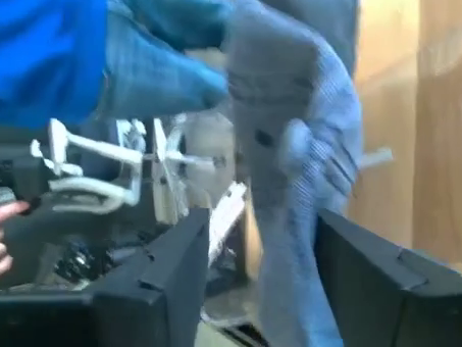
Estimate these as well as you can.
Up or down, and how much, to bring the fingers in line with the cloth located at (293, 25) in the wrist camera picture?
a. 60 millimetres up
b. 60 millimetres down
a. 60 millimetres up
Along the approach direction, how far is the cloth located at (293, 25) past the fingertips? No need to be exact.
20 millimetres
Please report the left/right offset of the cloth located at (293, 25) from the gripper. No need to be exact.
9 millimetres right
